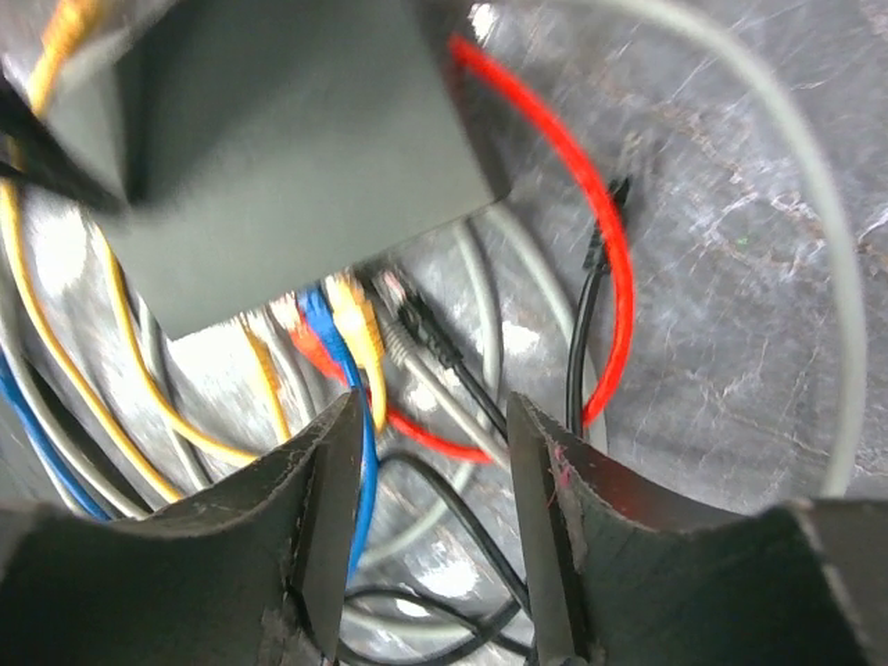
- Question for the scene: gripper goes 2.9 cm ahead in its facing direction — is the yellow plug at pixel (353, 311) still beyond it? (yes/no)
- yes
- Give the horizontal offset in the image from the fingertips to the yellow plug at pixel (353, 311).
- 3.1 cm left
